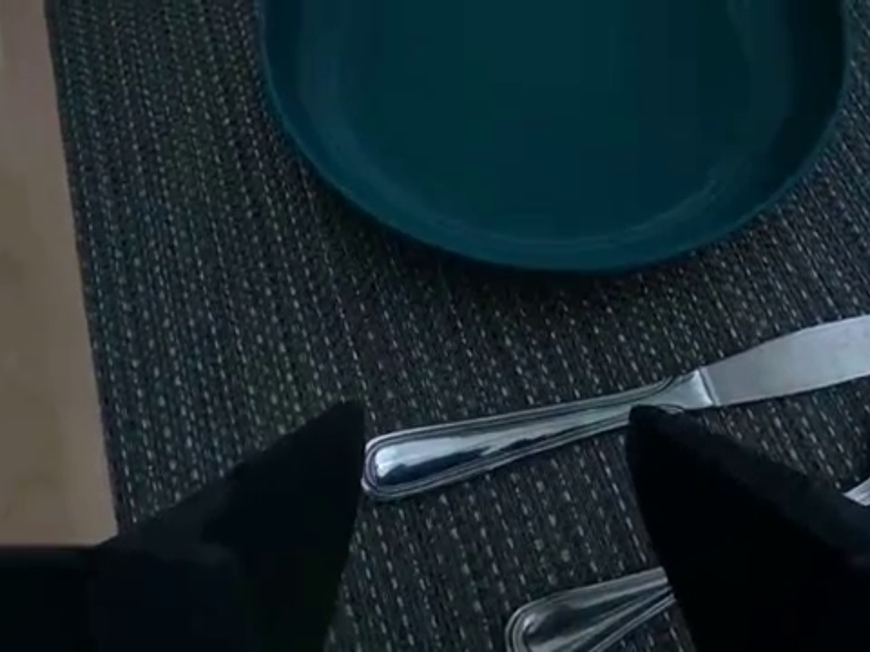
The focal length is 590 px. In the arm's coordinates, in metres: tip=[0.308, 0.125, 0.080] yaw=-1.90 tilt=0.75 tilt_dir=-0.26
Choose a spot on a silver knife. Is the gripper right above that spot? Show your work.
Silver knife: at (425, 459)
Where the gripper would land: (488, 487)
Offset right in the image ≈ -0.018 m
Offset up in the image ≈ 0.007 m
Image right, in the arm's axes = (cos(yaw), sin(yaw)) = (cos(-1.90), sin(-1.90)) = (-0.323, -0.946)
Image up, in the arm's axes = (-sin(yaw), cos(yaw)) = (0.946, -0.323)
Move = offset right × image right + offset up × image up = -0.018 × (-0.323, -0.946) + 0.007 × (0.946, -0.323) = (0.012, 0.015) m
New position = tip + move = (0.308, 0.125) + (0.012, 0.015) = (0.320, 0.140) m
Distance to move = √(0.012² + 0.015²) = 0.019 m
Lined up (within 0.02 m)? 0.019 < 0.02, so yes
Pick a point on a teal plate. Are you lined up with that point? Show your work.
Teal plate: at (557, 134)
Where the gripper would land: (488, 487)
Offset right in the image ≈ 0.030 m
Offset up in the image ≈ 0.128 m
Image right, in the arm's axes = (cos(yaw), sin(yaw)) = (cos(-1.90), sin(-1.90)) = (-0.323, -0.946)
Image up, in the arm's axes = (-sin(yaw), cos(yaw)) = (0.946, -0.323)
Move = offset right × image right + offset up × image up = 0.030 × (-0.323, -0.946) + 0.128 × (0.946, -0.323) = (0.111, -0.070) m
New position = tip + move = (0.308, 0.125) + (0.111, -0.070) = (0.419, 0.055) m
Distance to move = √(0.111² + (-0.070)²) = 0.131 m
Lined up (within 0.02 m)? 0.131 ≥ 0.02, so no
